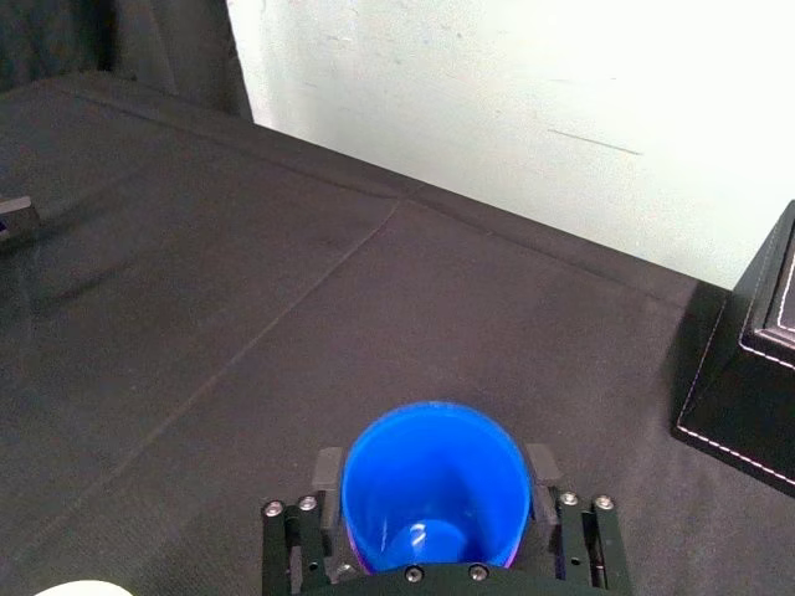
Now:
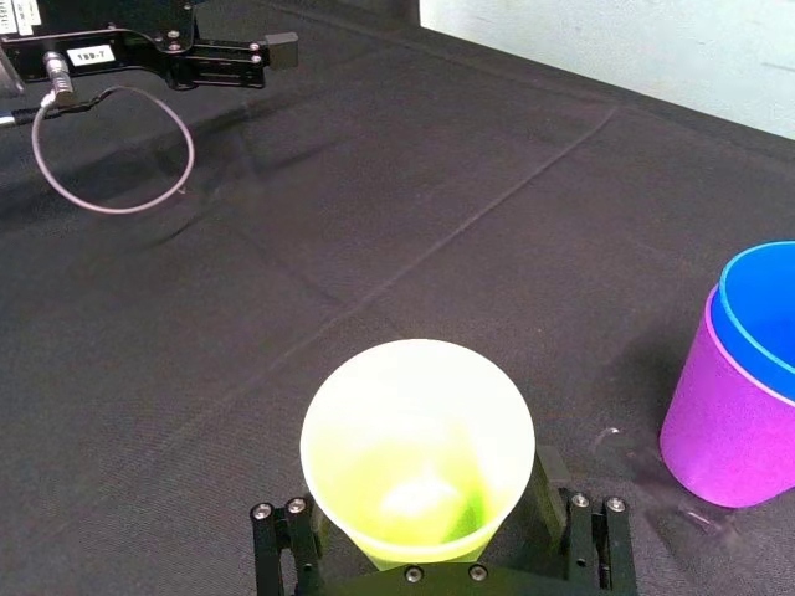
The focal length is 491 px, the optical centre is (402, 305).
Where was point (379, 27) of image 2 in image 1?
[190, 119]
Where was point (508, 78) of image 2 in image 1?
[307, 174]
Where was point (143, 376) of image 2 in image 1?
out of view
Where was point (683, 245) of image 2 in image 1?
[439, 351]
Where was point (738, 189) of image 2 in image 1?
[495, 282]
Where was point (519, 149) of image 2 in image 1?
[306, 256]
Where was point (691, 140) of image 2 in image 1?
[462, 232]
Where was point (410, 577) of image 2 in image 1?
on the gripper
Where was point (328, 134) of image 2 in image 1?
[118, 255]
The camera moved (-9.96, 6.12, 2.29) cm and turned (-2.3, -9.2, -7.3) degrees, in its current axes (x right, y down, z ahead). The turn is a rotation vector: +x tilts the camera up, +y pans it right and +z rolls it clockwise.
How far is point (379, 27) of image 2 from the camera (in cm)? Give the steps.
Match in image 1: (190, 119)
Lens distortion: small
Without the rotation = (190, 119) rotated by (2.3, 9.2, 7.3) degrees = (300, 86)
Shift in x = 300 - 379 = -79 px
Pixels from centre = 300 - 402 = -102 px
Depth = (focal length * move right - pixels from centre * move ahead) / shift = (491 * (-9.96) - (-102) * 2.29) / (-79) = (-4890.36 - (-233.58)) / (-79) = -4656.78 / (-79) = 58.9 cm
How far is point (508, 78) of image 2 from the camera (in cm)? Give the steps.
Match in image 1: (307, 174)
Lens distortion: small
Without the rotation = (307, 174) rotated by (2.3, 9.2, 7.3) degrees = (405, 149)
Shift in x = 405 - 508 = -103 px
Pixels from centre = 405 - 402 = 3 px
Depth = (focal length * move right - pixels from centre * move ahead) / shift = (491 * (-9.96) - 3 * 2.29) / (-103) = (-4890.36 - 6.87) / (-103) = -4897.23 / (-103) = 47.5 cm
